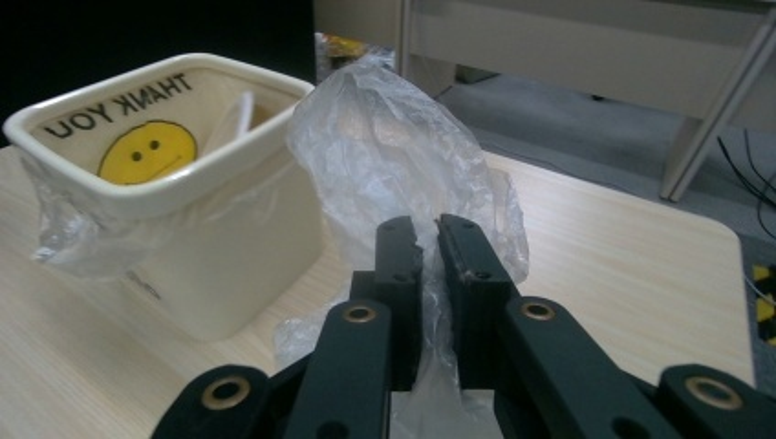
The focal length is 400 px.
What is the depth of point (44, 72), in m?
1.07
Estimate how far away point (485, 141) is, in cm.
184.0
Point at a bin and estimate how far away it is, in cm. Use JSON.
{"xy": [233, 200], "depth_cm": 24.4}
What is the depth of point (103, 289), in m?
0.34
